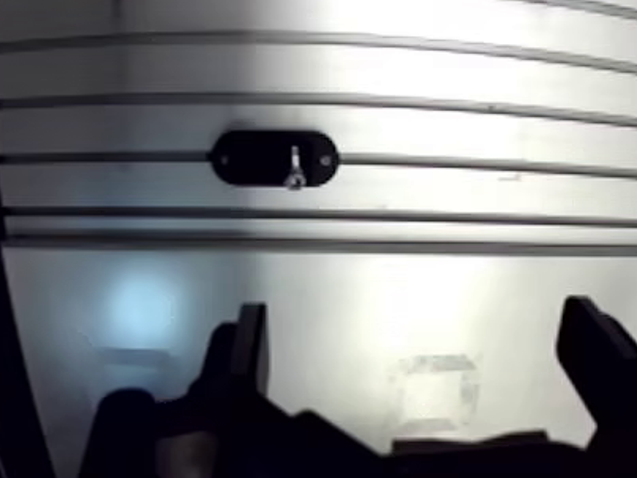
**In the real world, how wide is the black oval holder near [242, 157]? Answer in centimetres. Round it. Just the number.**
5

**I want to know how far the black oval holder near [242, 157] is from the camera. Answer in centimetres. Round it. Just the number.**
49

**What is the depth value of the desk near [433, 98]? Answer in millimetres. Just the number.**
491

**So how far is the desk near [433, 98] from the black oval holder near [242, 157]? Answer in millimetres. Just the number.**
166

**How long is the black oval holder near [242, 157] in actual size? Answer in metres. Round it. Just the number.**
0.11

